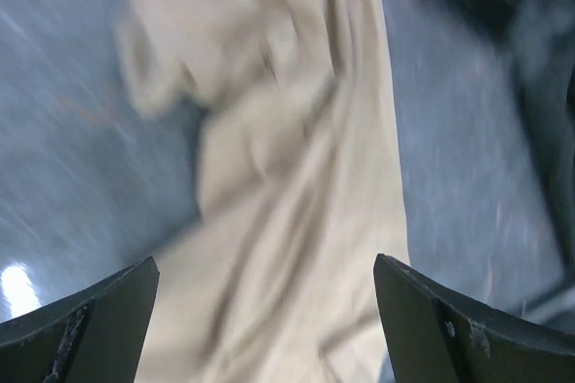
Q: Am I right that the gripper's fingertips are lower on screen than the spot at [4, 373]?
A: No.
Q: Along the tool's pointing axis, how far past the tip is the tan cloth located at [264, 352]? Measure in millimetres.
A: For the fingertips to be even with the tan cloth located at [264, 352], the arm must advance 35 millimetres.
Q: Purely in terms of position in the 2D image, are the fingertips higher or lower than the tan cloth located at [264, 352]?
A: In the 2D image, the fingertips appear higher than the tan cloth located at [264, 352].
